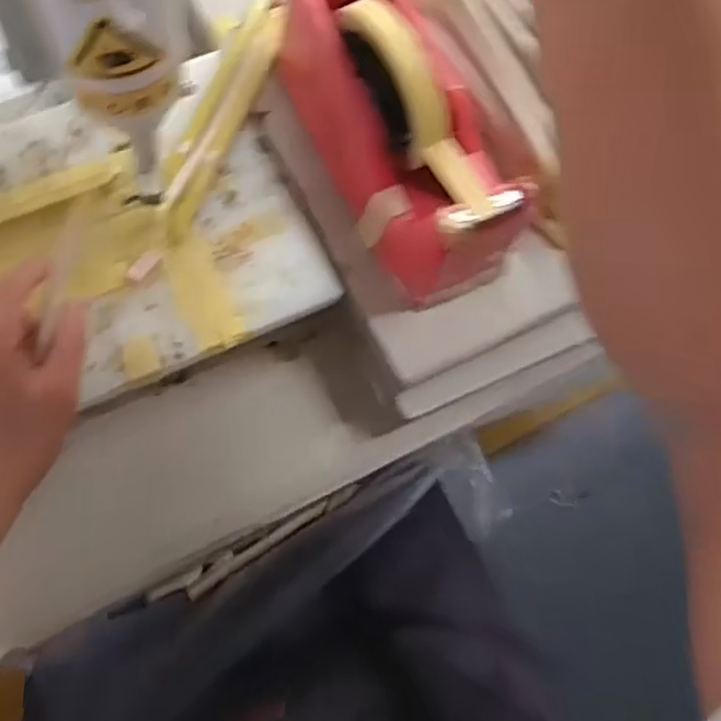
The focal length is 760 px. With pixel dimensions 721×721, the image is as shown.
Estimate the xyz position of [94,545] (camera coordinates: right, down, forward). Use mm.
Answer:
(-168, 109, 491)

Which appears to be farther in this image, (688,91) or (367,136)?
(367,136)

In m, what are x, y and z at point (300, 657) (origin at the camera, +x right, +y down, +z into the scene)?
(-0.051, 0.206, 0.616)

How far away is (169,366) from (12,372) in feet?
0.31

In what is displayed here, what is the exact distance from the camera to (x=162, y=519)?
510 mm

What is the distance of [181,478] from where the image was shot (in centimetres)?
51.4

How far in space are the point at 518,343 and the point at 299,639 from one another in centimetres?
29.1

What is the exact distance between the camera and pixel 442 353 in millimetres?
488

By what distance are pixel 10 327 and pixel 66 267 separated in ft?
0.17

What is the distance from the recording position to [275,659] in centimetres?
61.6

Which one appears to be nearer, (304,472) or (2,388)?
(2,388)

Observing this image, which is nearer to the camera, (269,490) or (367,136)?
(367,136)

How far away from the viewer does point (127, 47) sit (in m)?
0.28

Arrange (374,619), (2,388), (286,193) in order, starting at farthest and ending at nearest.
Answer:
(374,619) → (286,193) → (2,388)

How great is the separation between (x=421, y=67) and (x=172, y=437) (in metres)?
0.28

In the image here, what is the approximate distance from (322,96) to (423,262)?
116 millimetres

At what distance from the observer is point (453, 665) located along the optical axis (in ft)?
2.10

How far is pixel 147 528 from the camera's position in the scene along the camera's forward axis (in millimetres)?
506

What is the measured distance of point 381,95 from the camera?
418mm

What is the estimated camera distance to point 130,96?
0.31 metres

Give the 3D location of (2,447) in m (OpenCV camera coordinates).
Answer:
(-0.182, 0.042, 0.381)

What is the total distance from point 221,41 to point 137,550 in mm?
346

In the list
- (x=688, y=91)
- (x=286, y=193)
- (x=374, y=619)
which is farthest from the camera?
(x=374, y=619)
